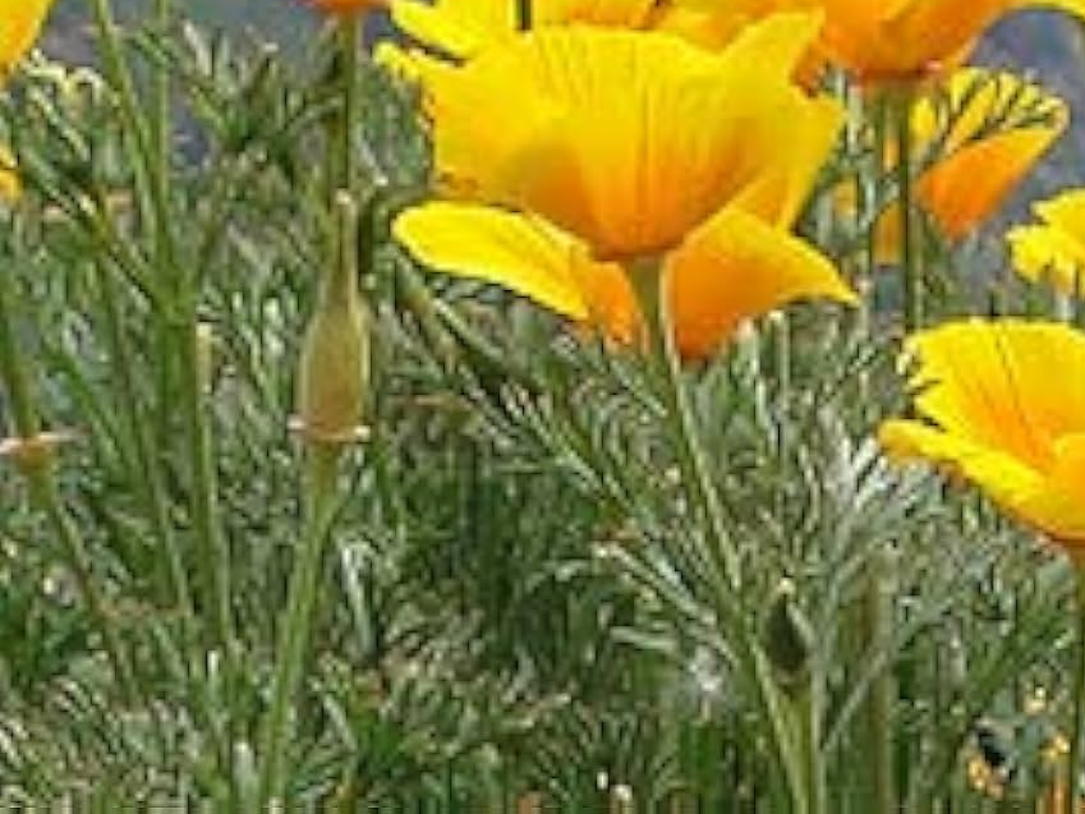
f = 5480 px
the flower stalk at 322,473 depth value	24.8 inches
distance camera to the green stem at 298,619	24.4 inches
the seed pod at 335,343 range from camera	24.5 inches
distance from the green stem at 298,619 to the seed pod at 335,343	1.2 inches
